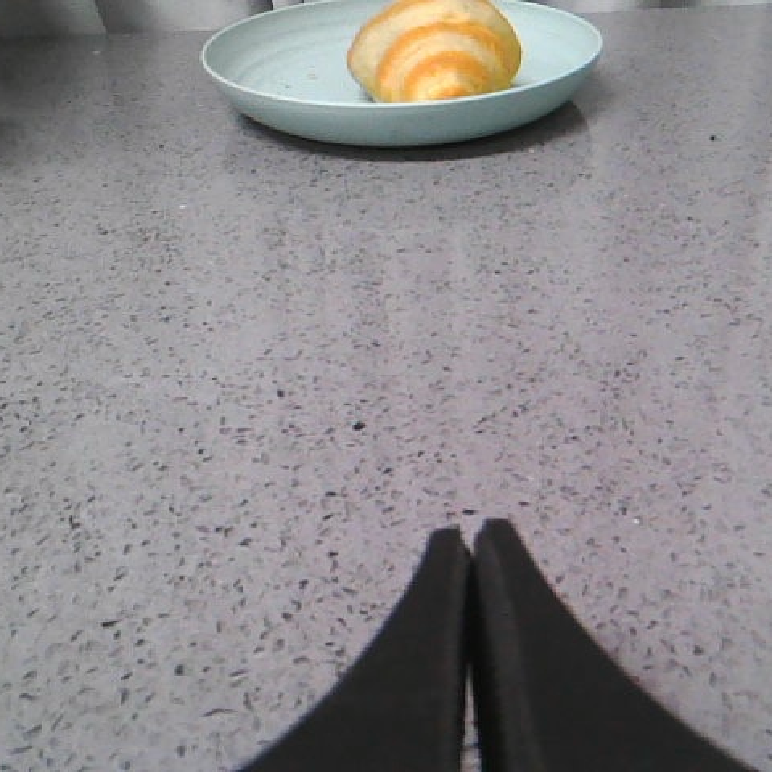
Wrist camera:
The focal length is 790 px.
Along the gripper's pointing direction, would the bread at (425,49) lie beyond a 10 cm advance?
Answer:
yes
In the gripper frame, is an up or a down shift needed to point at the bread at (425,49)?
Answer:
up
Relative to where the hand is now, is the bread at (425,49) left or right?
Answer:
left
